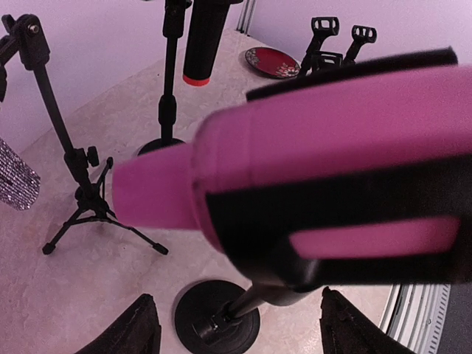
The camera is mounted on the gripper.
To aim the arm at the tripod stand at x=33, y=51, jog it 5.5 inches to the left and 4.3 inches up.
Taken left-right from the claw, the microphone at x=209, y=14 is located 1.0 inches to the left.
On the wrist cam picture, the microphone at x=209, y=14 is away from where the fingers aim, vertically, by 5.2 inches up.
